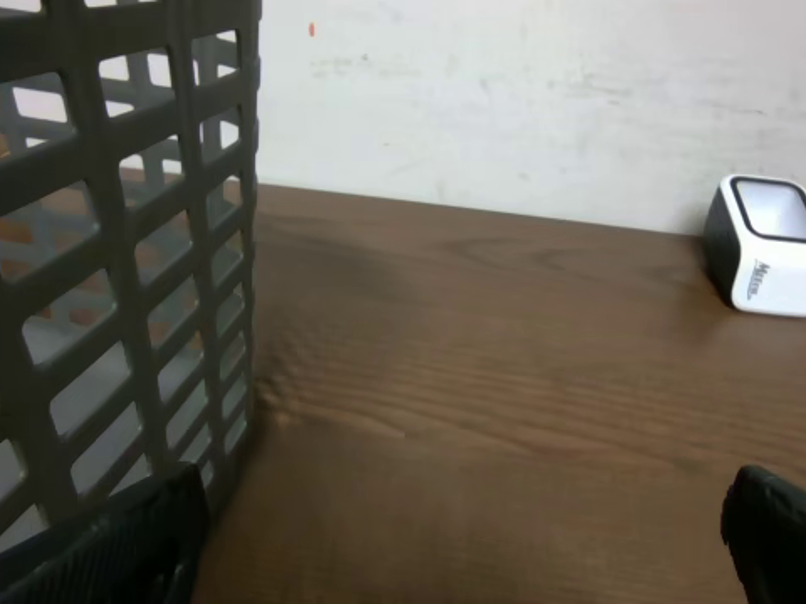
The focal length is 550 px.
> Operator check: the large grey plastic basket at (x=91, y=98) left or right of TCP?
Relative to the gripper, the large grey plastic basket at (x=91, y=98) is on the left.
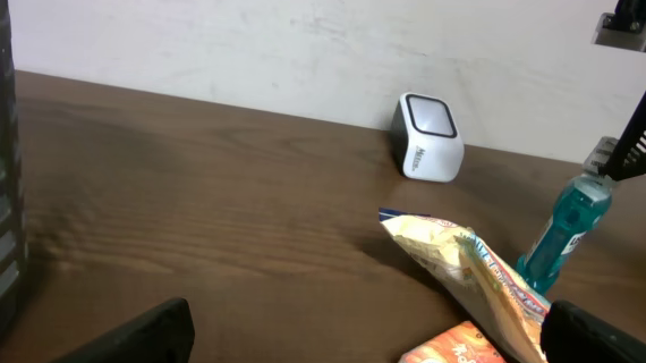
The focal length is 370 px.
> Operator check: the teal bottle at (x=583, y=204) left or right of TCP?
Relative to the gripper, the teal bottle at (x=583, y=204) is on the right.
